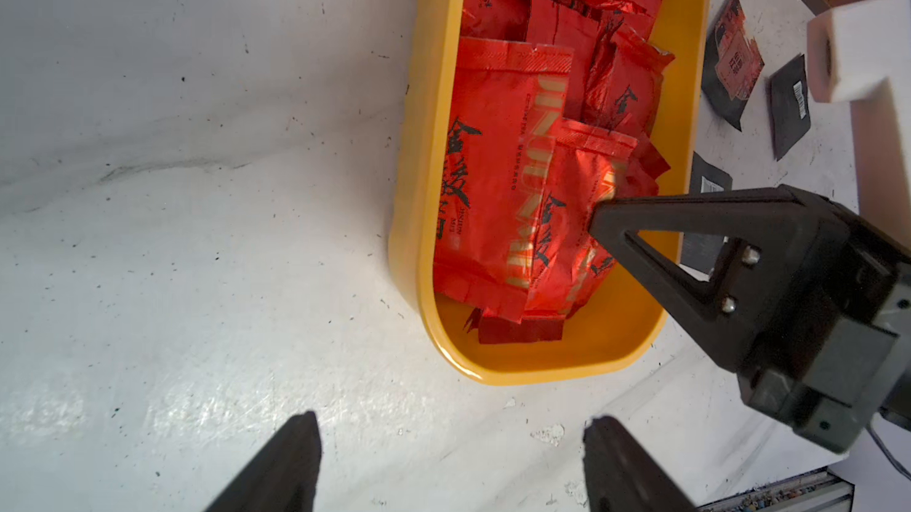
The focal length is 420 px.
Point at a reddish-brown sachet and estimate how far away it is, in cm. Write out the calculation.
Location: (511, 77)
Edge pixels: (469, 303), (517, 43)
Size in pixels = √((517 - 469)² + (303 - 43)²) = 264 px
Actual size ≈ 10.8 cm
Depth = focal length · actual size / size in pixels = 420 · 10.8 / 264 = 17.2 cm
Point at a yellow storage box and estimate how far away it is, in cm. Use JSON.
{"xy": [613, 328], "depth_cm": 23.5}
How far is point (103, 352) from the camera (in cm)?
15.9
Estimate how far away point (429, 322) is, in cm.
15.6
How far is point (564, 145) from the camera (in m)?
0.20
